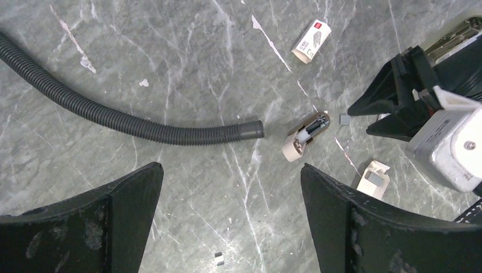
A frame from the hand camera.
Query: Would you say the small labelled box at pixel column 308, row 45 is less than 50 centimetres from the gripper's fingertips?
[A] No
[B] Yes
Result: [B] Yes
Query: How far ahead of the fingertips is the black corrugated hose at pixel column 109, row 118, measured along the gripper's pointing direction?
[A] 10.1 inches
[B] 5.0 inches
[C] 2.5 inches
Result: [B] 5.0 inches
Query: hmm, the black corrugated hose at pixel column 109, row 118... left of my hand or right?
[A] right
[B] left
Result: [B] left
